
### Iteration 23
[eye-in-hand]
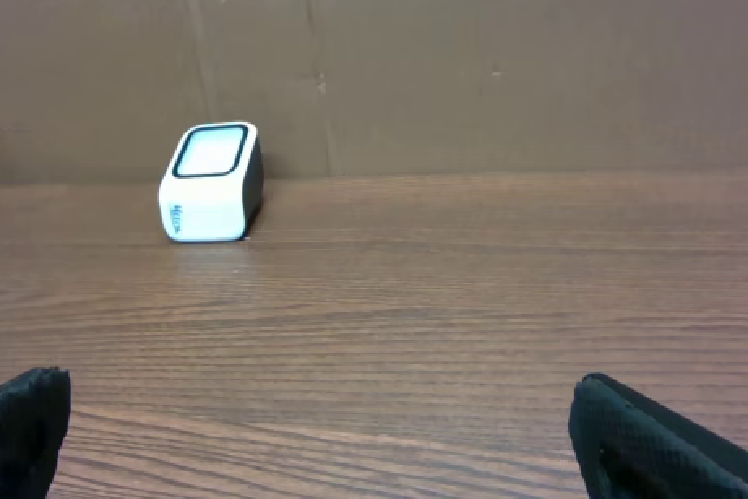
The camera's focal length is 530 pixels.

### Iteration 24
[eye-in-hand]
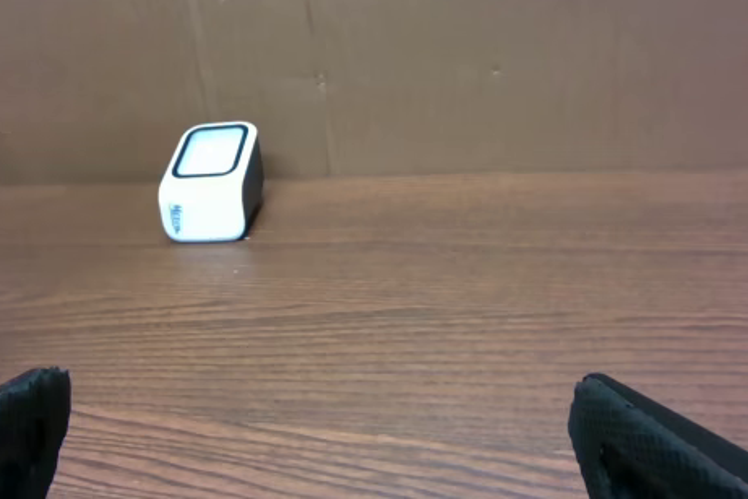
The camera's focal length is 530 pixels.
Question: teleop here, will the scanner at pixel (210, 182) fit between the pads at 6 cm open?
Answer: nope

